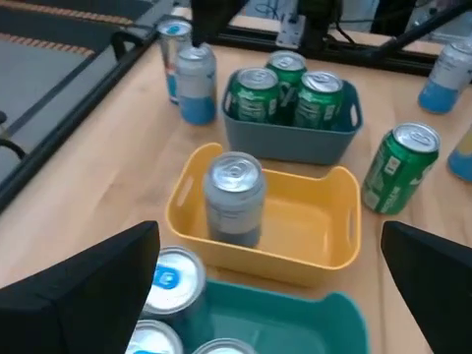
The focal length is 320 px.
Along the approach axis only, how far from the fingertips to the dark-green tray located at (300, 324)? 16.7 cm from the fingertips.
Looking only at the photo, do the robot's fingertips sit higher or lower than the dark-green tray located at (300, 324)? In the photo, the robot's fingertips appear higher than the dark-green tray located at (300, 324).
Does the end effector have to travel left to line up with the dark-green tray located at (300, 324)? No.
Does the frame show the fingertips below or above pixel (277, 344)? In the frame, the fingertips are above pixel (277, 344).
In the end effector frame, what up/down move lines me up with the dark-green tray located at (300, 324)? Around 20.3 cm down, I think.
